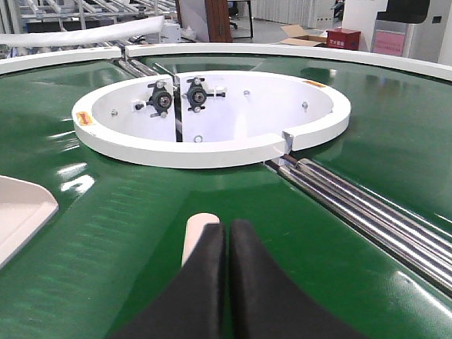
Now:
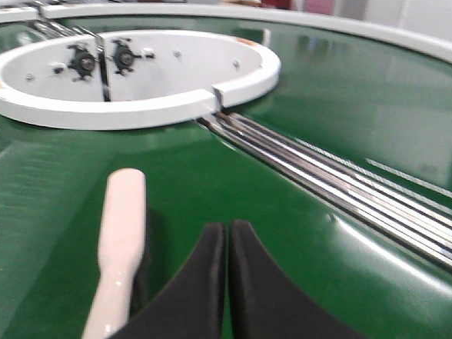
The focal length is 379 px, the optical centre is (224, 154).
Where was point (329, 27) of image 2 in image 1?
[401, 68]
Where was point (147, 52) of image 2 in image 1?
[219, 91]
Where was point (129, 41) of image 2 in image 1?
[202, 80]
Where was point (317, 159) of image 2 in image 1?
[390, 212]
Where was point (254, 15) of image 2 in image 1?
[322, 55]
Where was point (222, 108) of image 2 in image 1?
[291, 152]
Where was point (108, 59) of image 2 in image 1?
[183, 97]
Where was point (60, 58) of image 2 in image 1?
[141, 96]
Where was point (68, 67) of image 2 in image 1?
[148, 104]
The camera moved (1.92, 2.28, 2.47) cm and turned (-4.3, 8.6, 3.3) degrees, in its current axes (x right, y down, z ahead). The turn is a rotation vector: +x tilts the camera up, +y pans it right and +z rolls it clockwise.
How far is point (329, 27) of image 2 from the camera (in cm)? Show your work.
Same point in image 1: (401, 68)
Lens distortion: small
Corrected for the turn = (401, 68) rotated by (4.3, -8.6, -3.3) degrees = (333, 35)
Parallax in y = 35 - 27 = 8 px, too small to triangulate
Depth ≈ 142.1 cm
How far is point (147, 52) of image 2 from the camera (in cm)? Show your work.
Same point in image 1: (219, 91)
Lens distortion: small
Corrected for the turn = (219, 91) rotated by (4.3, -8.6, -3.3) degrees = (156, 62)
Parallax in y = 62 - 52 = 10 px
Pixels from centre = 62 - 154 = -92 px
Depth = (focal length · move down - pixels from centre · move ahead) / parallax = (379 · 2.28 - (-92) · 2.47) / 10 = (864.12 - (-227.24)) / 10 = 1091.36 / 10 = 109.1 cm
